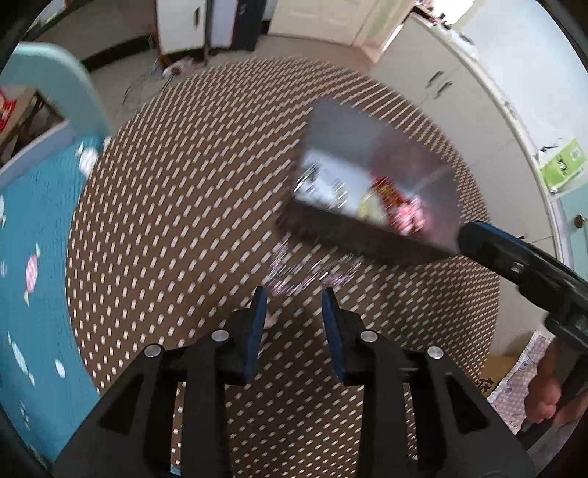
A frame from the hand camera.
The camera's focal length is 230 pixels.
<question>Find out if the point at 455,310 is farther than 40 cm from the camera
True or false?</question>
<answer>False.</answer>
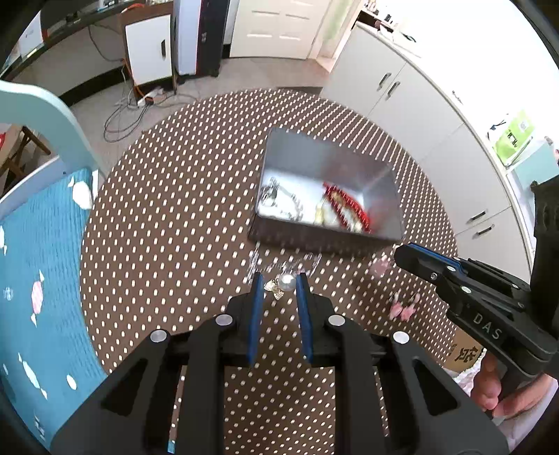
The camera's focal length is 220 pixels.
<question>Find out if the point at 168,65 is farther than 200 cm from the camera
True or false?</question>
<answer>False.</answer>
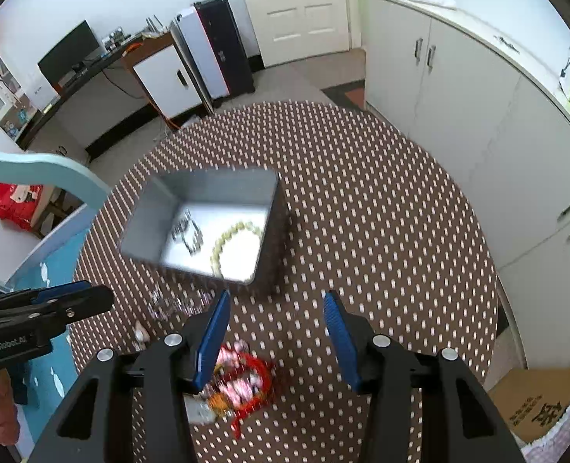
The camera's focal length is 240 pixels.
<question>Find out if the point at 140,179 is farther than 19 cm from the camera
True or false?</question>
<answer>True.</answer>
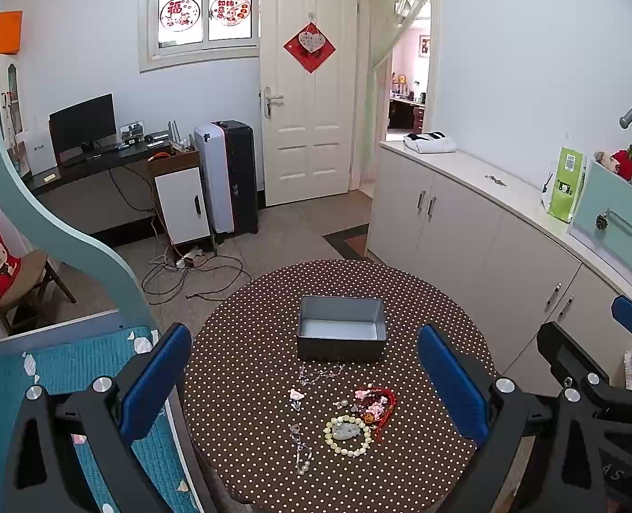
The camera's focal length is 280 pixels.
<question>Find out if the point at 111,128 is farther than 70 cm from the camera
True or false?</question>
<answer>True.</answer>
